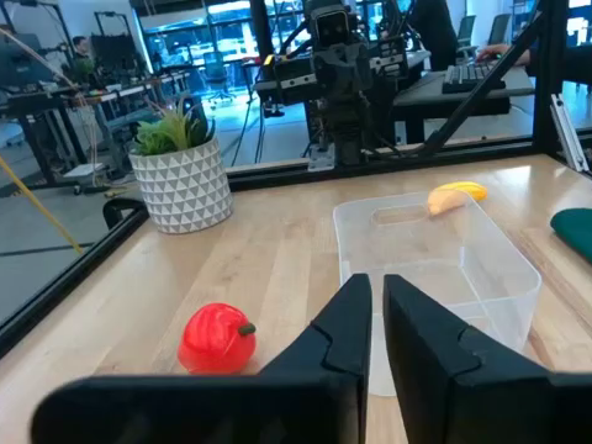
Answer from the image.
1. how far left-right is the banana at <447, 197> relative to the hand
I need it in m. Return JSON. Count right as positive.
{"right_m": 0.096}
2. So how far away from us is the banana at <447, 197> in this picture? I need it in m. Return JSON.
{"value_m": 0.408}
